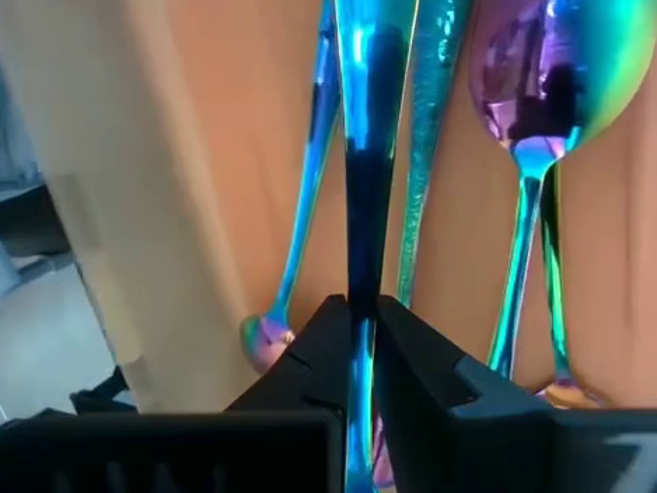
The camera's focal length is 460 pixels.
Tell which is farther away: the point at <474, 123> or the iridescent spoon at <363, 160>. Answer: The point at <474, 123>
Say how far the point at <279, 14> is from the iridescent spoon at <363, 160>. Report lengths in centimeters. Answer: 10.2cm
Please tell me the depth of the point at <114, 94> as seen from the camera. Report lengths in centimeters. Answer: 20.2cm
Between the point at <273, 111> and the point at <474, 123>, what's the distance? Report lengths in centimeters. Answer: 7.8cm
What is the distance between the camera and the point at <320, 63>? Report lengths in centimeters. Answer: 16.0cm
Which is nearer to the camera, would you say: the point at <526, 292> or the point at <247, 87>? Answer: The point at <526, 292>
